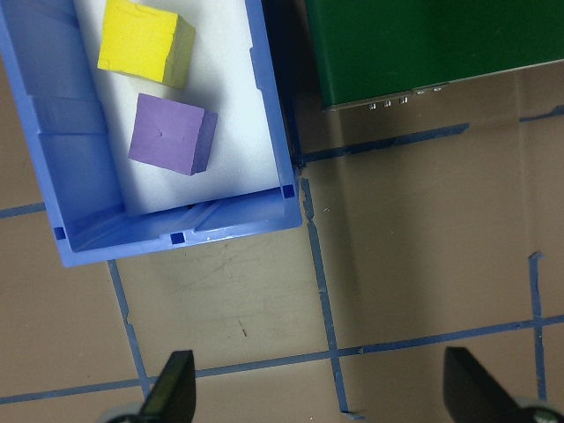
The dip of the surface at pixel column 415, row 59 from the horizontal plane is 1°.
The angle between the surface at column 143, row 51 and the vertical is 90°.
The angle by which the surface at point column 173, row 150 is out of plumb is 89°.
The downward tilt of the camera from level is 78°.
